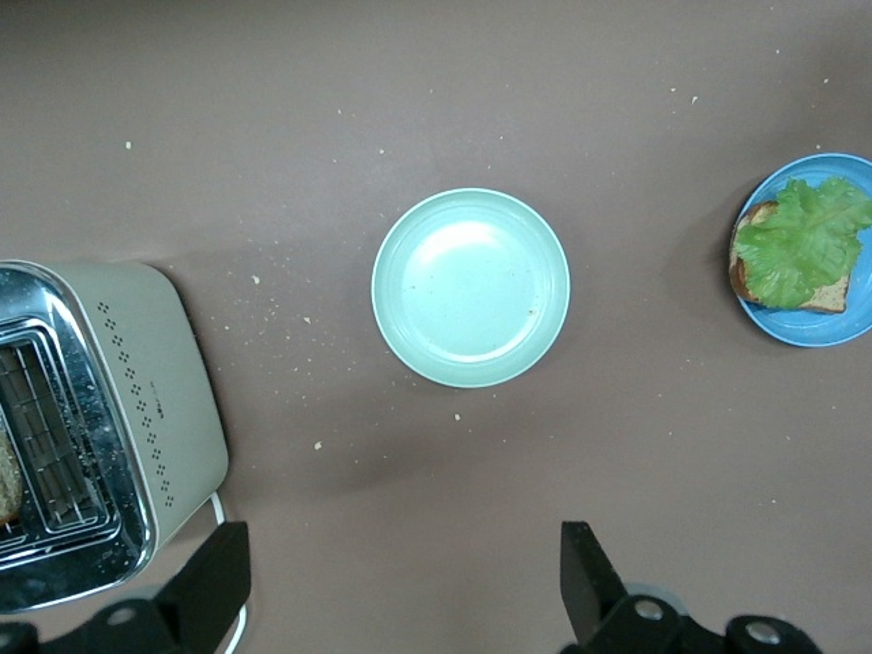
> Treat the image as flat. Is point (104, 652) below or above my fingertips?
Below.
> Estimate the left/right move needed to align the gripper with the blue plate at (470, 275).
4.1 cm to the right.
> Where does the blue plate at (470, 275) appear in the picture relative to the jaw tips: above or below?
Above.
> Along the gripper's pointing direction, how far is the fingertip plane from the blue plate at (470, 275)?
38.7 cm.
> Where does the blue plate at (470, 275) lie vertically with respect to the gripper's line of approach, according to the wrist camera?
8.7 cm up.
